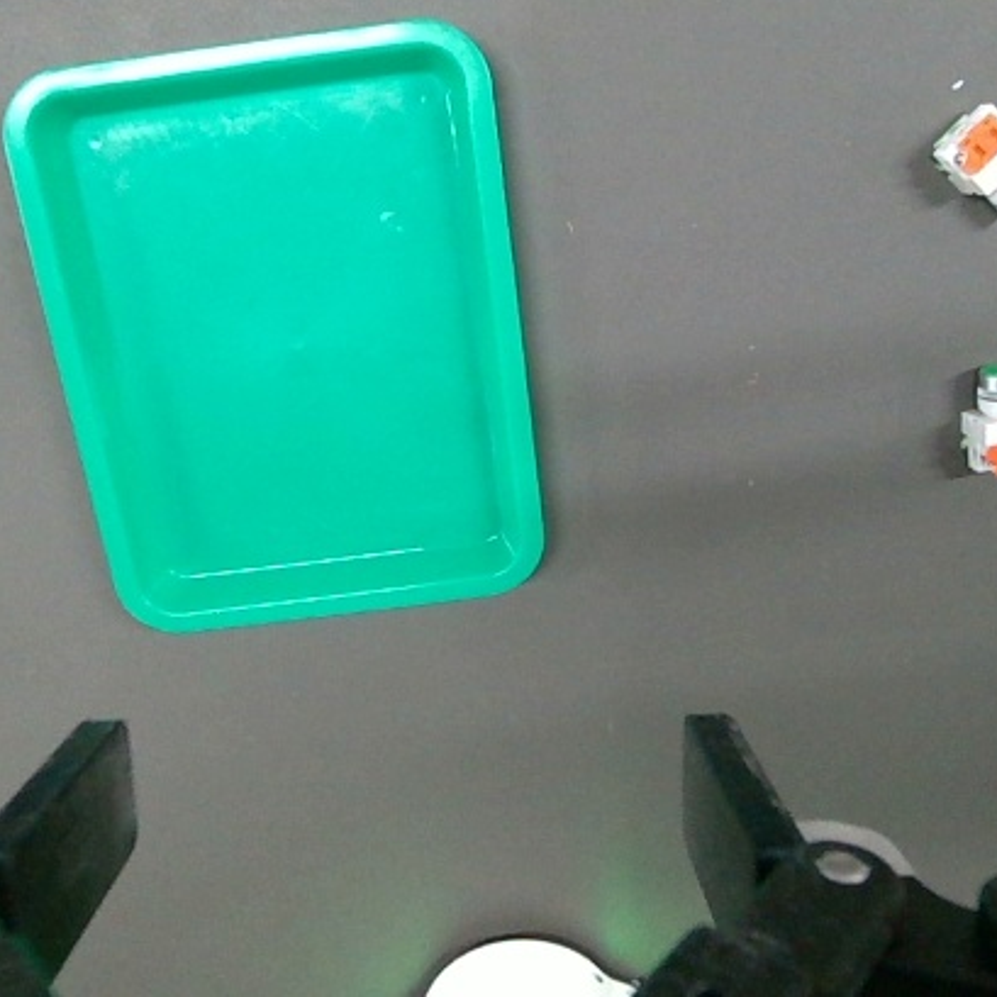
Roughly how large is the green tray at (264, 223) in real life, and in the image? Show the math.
Physical span ≈ 33.1 cm
Edges: (238, 44), (316, 614)
Span in pixels = √((316 − 238)² + (614 − 44)²) = 575 px
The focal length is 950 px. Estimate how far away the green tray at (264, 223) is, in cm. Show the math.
Distance from the camera = focal length × physical span / span in pixels = 950 × 33.1 / 575 = 54.7 cm
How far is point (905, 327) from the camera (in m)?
0.566
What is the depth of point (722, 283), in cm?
55.7
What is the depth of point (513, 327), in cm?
53.2
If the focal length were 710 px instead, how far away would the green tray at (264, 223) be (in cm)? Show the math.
Distance from the camera = focal length × physical span / span in pixels = 710 × 33.1 / 575 = 40.9 cm
